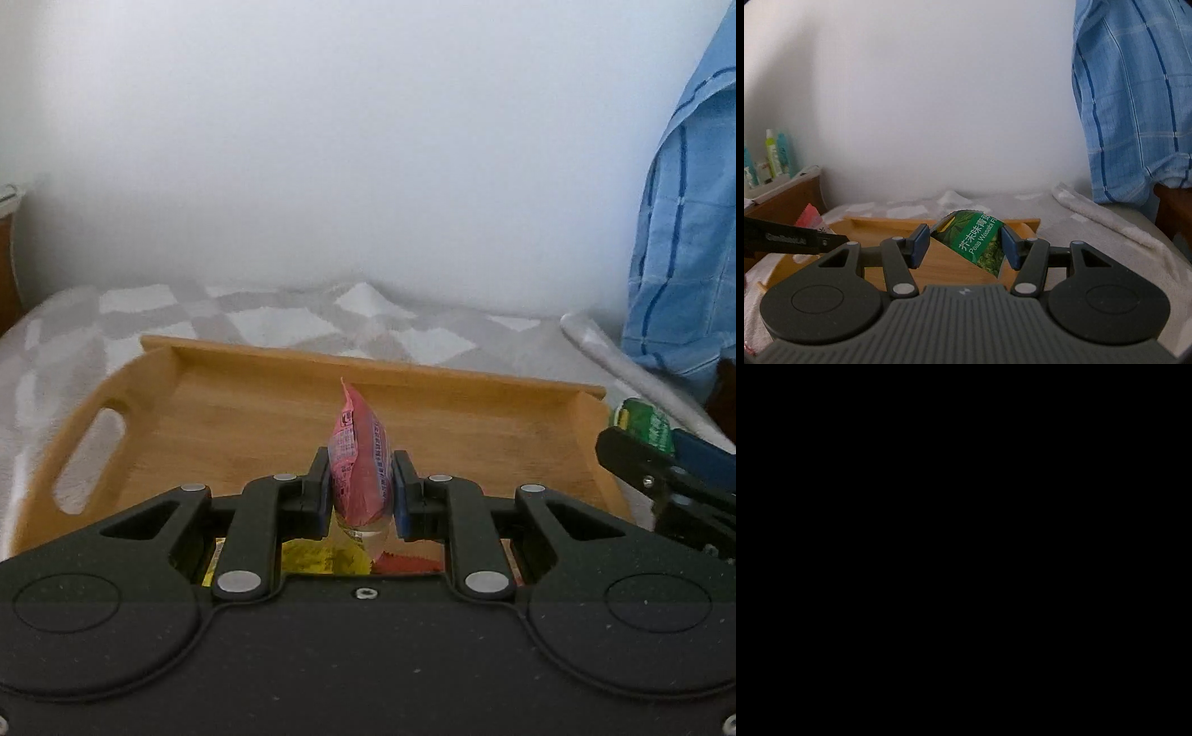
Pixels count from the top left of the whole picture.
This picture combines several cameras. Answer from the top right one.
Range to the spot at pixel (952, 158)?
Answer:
21.0 inches
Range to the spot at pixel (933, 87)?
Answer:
19.1 inches
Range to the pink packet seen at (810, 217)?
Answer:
6.3 inches
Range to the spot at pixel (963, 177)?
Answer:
21.4 inches
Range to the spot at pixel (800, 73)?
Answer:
20.8 inches
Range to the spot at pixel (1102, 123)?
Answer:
13.6 inches
